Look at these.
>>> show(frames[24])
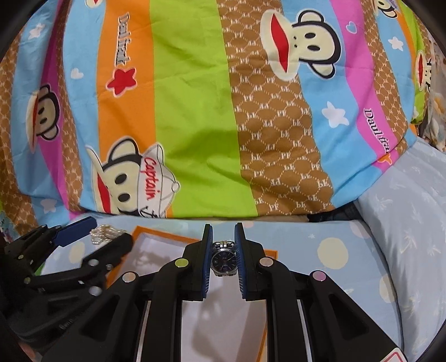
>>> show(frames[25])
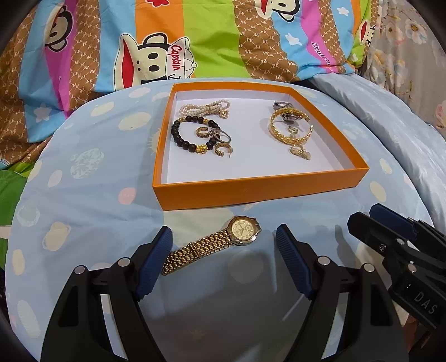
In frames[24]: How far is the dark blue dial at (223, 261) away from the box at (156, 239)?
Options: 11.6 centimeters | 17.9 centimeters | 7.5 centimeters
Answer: 17.9 centimeters
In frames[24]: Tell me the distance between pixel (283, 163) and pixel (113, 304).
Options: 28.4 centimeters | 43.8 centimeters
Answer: 28.4 centimeters
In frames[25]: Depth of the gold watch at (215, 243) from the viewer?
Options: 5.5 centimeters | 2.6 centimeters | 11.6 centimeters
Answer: 11.6 centimeters
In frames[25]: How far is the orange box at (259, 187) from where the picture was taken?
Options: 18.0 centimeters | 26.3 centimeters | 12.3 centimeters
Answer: 12.3 centimeters
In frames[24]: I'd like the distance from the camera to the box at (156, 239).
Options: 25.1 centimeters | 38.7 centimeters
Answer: 25.1 centimeters
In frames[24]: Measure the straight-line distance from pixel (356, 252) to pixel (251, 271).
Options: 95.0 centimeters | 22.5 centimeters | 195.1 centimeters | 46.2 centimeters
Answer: 22.5 centimeters
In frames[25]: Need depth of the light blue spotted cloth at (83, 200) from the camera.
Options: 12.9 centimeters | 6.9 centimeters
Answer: 12.9 centimeters
